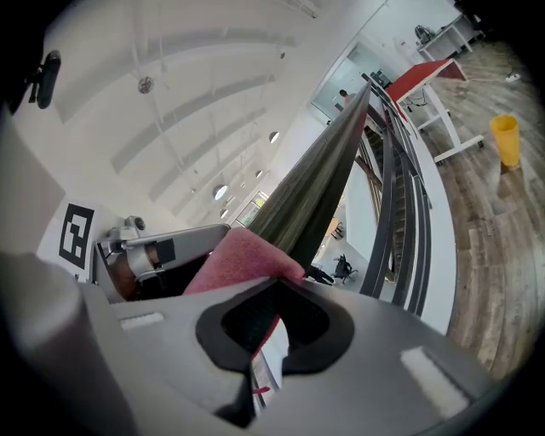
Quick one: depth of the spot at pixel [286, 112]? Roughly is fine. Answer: 408 cm from the camera.
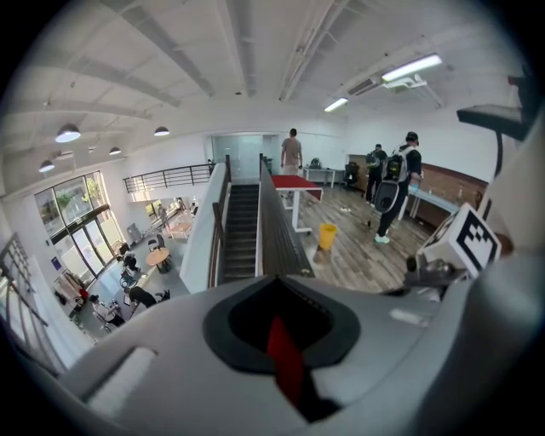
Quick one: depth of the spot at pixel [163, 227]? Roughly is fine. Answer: 576 cm from the camera.
